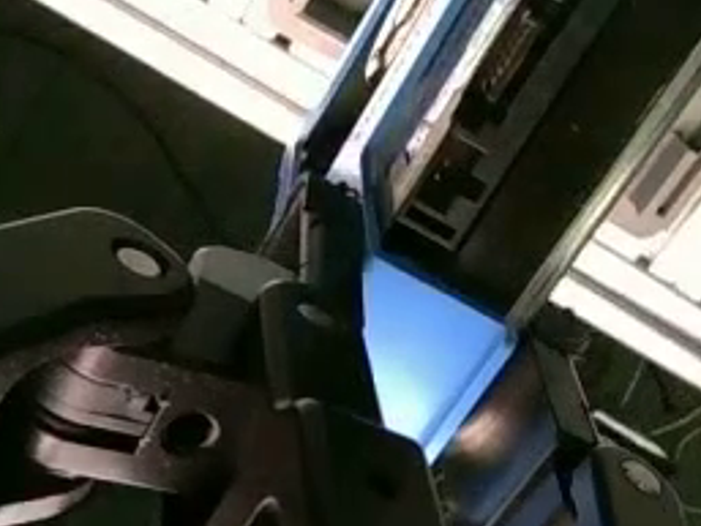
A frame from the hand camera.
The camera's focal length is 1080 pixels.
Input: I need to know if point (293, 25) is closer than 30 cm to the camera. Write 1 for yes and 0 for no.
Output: 0
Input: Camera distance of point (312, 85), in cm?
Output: Close to 48 cm.
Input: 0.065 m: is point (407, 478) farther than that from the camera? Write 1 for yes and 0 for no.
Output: 1
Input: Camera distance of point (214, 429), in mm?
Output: Somewhere near 109 mm.
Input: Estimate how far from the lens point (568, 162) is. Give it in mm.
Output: I'd say 135 mm.
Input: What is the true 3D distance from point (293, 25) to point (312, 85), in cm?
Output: Best guess: 3 cm.
